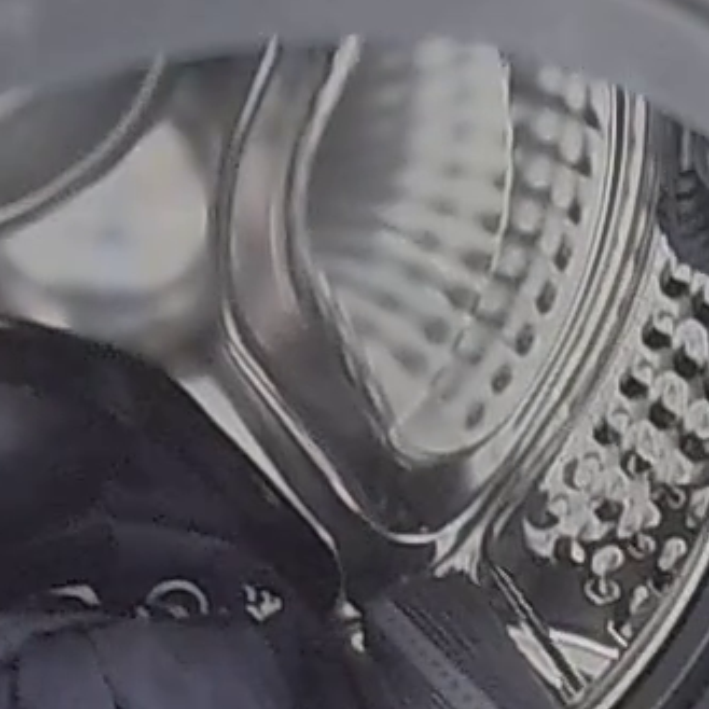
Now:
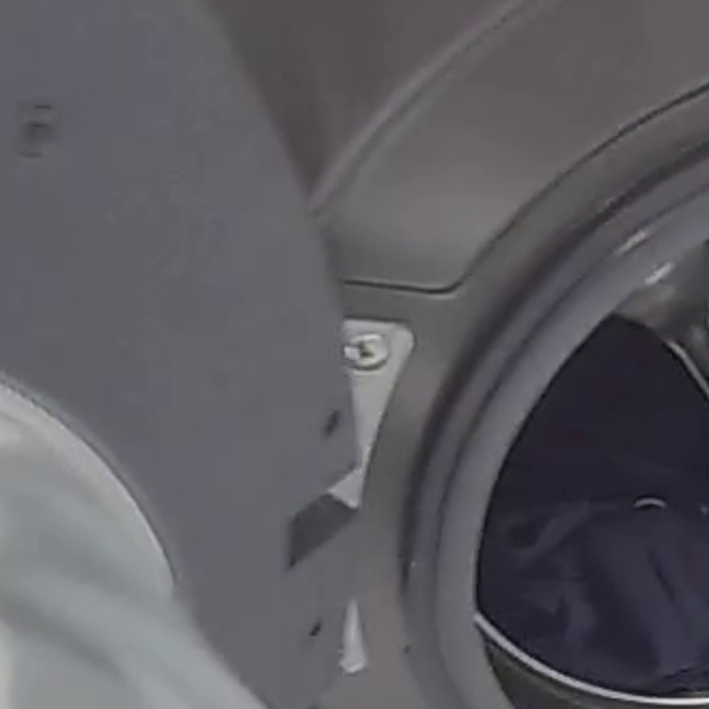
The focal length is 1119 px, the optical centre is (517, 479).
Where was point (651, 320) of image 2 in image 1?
[144, 345]
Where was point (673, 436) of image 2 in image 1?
[202, 494]
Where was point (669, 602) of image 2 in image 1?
out of view
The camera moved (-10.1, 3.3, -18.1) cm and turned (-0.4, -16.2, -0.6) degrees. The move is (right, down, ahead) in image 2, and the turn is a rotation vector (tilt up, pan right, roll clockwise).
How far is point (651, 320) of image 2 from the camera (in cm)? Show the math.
In image 1: (144, 345)
Lens distortion: too large to triangulate
Depth by eye ≈ 64.8 cm
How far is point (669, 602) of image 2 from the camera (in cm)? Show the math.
In image 1: out of view, so can't triangulate
Depth by eye ≈ 57.2 cm
